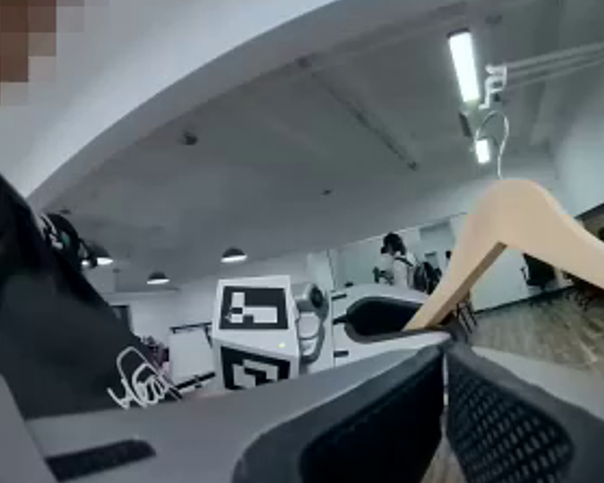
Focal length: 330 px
* **which farther the spot at pixel (561,102) vs the spot at pixel (174,37):** spot at pixel (561,102)
* **the spot at pixel (561,102) ↔ the spot at pixel (537,79) distance (cm):** 164
* **the spot at pixel (537,79) observed depth (cm):** 228
* **3D distance between the spot at pixel (174,37) and the spot at pixel (332,256) (cm):** 449
* **camera depth of the spot at pixel (492,211) (cm):** 20
* **depth reading for the spot at pixel (516,235) (cm):** 17
* **the spot at pixel (516,235) distance from the spot at pixel (481,18) (cm):** 264
* **camera range to the spot at pixel (481,18) (cm):** 186
